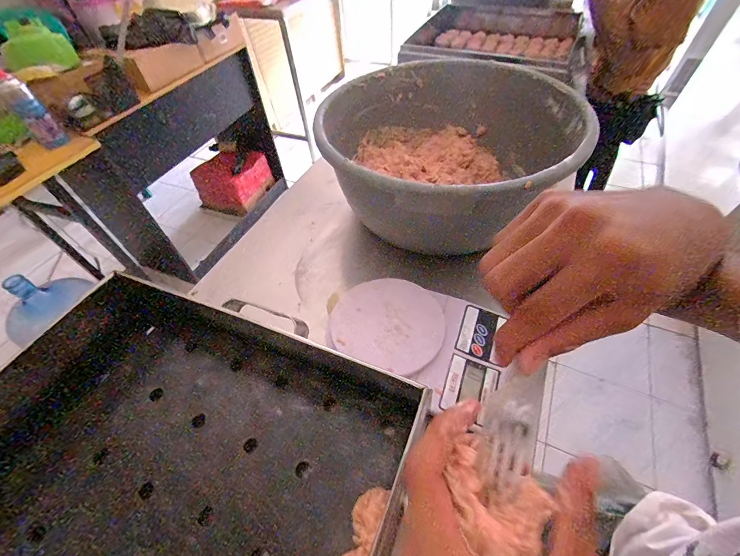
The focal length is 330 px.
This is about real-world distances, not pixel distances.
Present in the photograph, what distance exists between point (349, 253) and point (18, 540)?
1.509 feet

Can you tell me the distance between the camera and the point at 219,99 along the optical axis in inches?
58.13

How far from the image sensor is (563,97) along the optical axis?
48.5 centimetres

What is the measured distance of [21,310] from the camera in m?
1.012

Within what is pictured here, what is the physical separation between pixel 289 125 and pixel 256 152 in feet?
1.906

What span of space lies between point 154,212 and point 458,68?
1.907m

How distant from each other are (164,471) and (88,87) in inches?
46.46

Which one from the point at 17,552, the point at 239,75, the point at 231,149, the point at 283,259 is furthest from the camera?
the point at 231,149

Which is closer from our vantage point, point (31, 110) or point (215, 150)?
point (31, 110)

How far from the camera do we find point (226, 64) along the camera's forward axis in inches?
53.23

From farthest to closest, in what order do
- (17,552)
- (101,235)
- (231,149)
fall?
1. (231,149)
2. (101,235)
3. (17,552)

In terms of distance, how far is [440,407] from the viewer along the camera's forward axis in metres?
0.350

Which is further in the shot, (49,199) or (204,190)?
(204,190)

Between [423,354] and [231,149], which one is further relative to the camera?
[231,149]

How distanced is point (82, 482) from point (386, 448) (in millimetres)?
304

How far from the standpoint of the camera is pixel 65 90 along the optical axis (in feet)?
3.161

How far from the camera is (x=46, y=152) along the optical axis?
37.62 inches

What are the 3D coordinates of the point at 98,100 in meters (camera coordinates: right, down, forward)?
(-0.828, -0.540, 1.009)

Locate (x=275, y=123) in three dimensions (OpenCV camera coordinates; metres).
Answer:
(-0.636, -1.041, 2.238)

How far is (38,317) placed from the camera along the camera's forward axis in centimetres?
103.8

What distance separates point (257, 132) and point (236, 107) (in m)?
0.150

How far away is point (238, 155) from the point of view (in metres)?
1.688

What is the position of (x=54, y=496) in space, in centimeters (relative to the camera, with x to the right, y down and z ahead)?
(-30.6, 21.2, 32.1)
